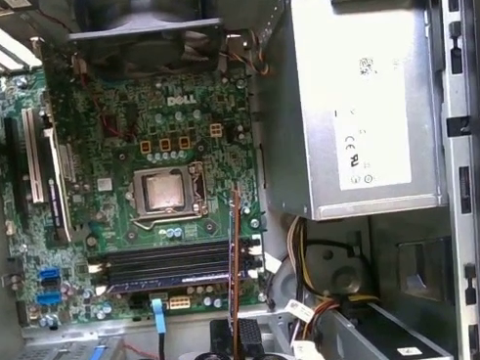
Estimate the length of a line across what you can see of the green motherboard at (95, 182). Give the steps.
Actual span ≈ 24.4 cm
Edge pixels: (1, 191), (255, 168)
Span in pixels = √((255 - 1)² + (191 - 168)²) = 255 px
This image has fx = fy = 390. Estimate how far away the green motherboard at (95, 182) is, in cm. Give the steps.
Depth = focal length × actual span / span in pixels = 390 × 24.4 / 255 = 37.3 cm
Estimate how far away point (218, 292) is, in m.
0.37
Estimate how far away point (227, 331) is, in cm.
15.4
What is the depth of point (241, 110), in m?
0.36
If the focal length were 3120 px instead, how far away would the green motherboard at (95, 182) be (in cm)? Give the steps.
Depth = focal length × actual span / span in pixels = 3120 × 24.4 / 255 = 298.5 cm
